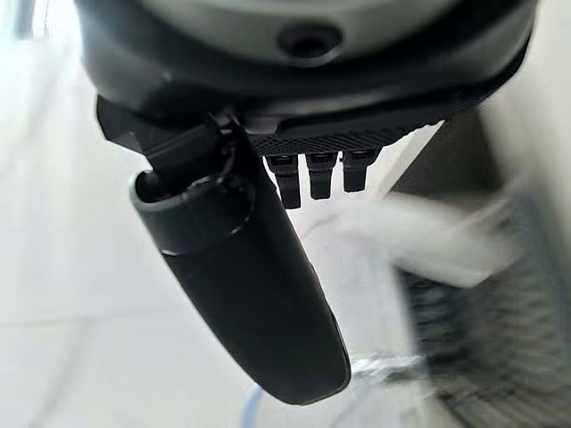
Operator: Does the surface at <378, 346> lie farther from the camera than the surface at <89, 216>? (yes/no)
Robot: No.
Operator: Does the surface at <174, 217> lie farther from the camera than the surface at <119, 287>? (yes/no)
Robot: No.
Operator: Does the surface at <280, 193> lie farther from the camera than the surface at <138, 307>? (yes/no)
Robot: No.
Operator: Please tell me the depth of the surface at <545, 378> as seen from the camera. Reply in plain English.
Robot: 192 millimeters.
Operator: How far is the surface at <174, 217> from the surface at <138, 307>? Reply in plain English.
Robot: Roughly 627 millimeters in a straight line.
